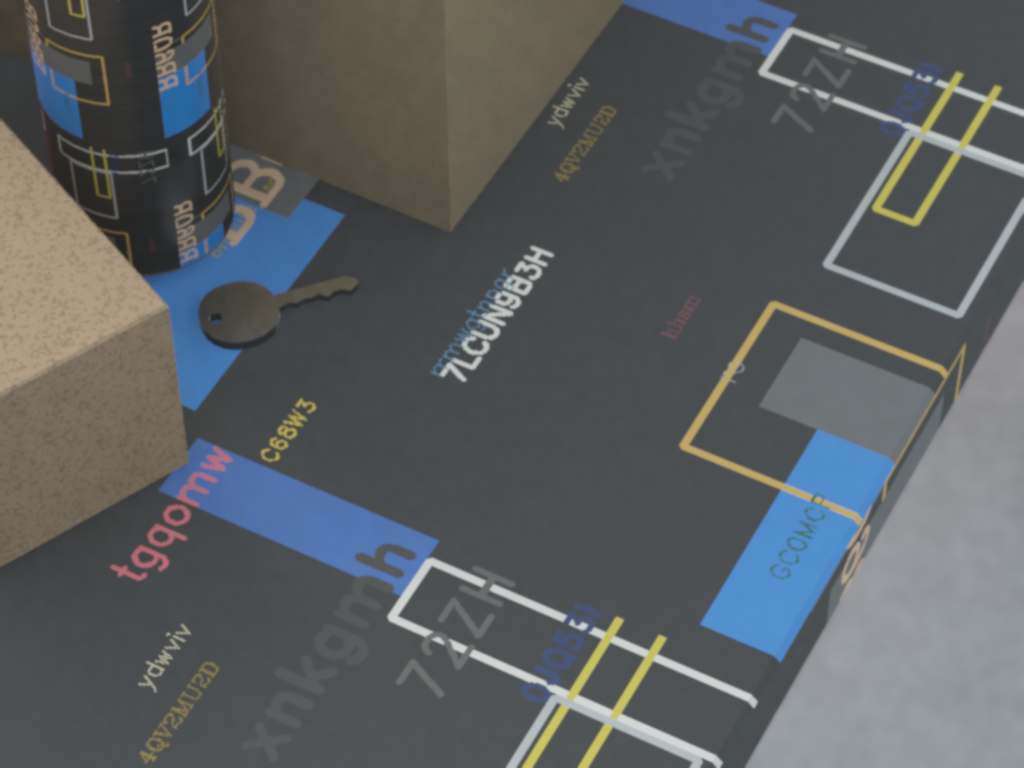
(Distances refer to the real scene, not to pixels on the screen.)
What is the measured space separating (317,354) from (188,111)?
0.08 meters

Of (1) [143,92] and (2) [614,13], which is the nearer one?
(1) [143,92]

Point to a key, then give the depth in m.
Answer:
(258, 310), 0.944 m

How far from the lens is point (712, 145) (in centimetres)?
99.1

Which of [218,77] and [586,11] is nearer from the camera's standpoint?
[218,77]

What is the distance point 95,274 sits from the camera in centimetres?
86.6

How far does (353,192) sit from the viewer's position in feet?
3.21

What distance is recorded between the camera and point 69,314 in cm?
85.7

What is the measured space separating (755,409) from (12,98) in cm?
25.9

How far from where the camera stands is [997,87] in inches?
39.65

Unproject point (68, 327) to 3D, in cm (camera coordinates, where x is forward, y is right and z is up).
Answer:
(85.4, -11.8, 1.5)

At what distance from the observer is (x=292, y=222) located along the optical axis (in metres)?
0.97

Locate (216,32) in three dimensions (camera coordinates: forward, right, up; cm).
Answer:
(91.0, -8.4, 10.0)

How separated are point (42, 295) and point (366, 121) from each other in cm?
13.3

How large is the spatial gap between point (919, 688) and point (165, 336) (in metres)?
1.05

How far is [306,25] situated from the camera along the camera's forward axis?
3.060ft

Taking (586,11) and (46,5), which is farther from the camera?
(586,11)

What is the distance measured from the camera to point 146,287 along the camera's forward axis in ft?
2.83
